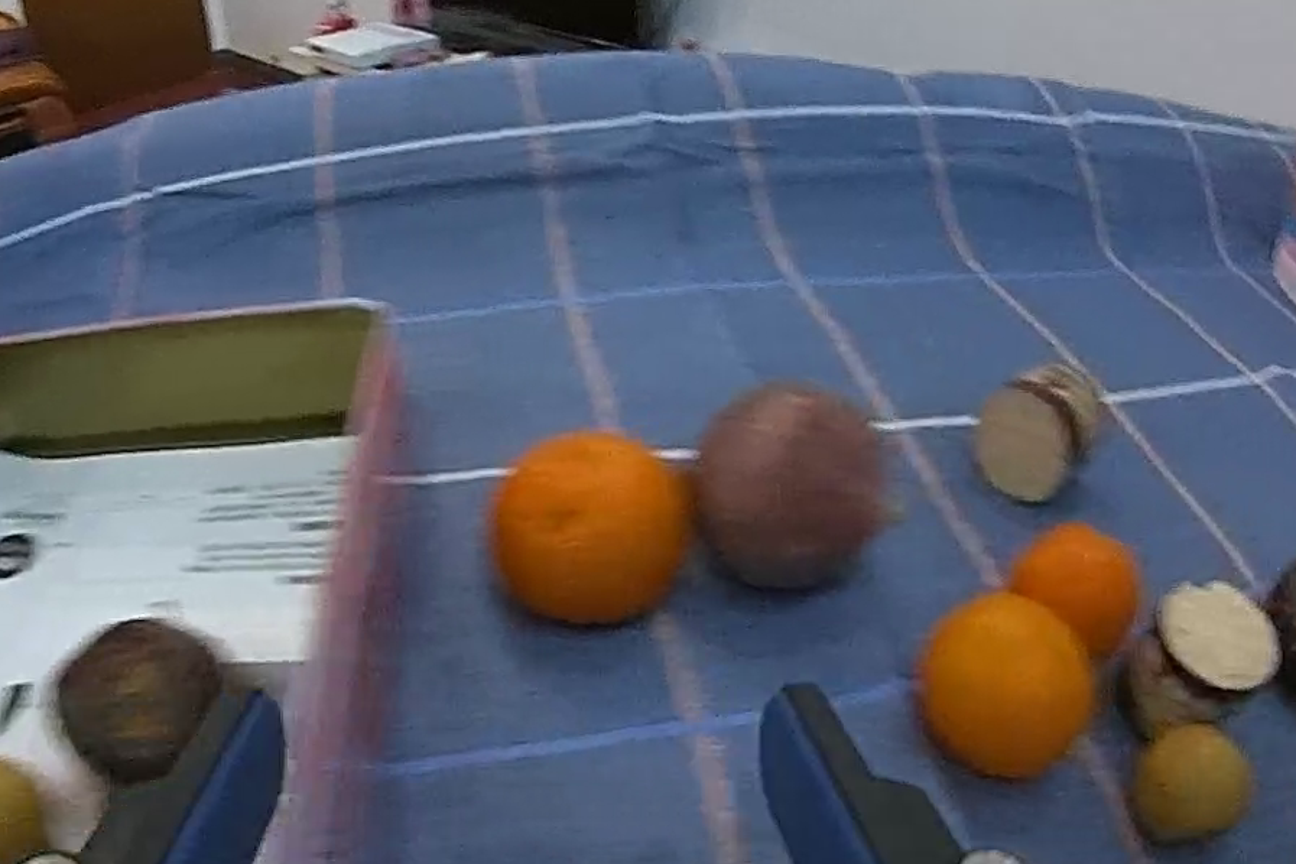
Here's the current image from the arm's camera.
If the left and right halves of the photo were swapped, would the small yellow-brown fruit located at column 1197, row 786 end up in the right half? No
Turning the picture a quarter turn clockwise, is the orange located at column 587, row 525 then below or above the small yellow-brown fruit located at column 1197, row 786? Above
Rotate this picture by 180°. Which side is the orange located at column 587, row 525 on relative to the dark fruit located at column 788, row 460, right or left? Right
Sweeping upward from the bottom border of the picture, would the orange located at column 587, row 525 be reached after the small yellow-brown fruit located at column 1197, row 786? Yes
